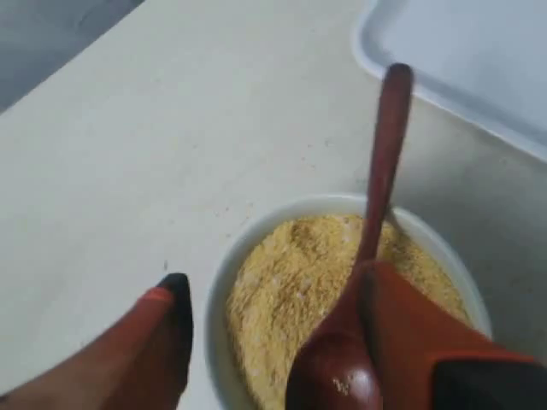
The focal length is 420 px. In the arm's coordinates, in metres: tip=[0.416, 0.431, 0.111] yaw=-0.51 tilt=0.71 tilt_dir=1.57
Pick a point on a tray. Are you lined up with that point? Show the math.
Tray: at (478, 61)
Spot straight below the gripper: (339, 302)
Gap right in the image: about 0.072 m
Gap up in the image: about 0.134 m
Image right, in the arm's axes = (cos(yaw), sin(yaw)) = (cos(-0.51), sin(-0.51)) = (0.873, -0.488)
Image up, in the arm's axes = (-sin(yaw), cos(yaw)) = (0.488, 0.873)
Move = gap right * image right + gap up * image up = 0.072 * (0.873, -0.488) + 0.134 * (0.488, 0.873) = (0.128, 0.082) m
New position = tip + move = (0.416, 0.431) + (0.128, 0.082) = (0.544, 0.513) m
Length of the move = sqrt(0.128^2 + 0.082^2) = 0.152 m
Lined up (within 0.02 m)? 0.152 >= 0.02, so no
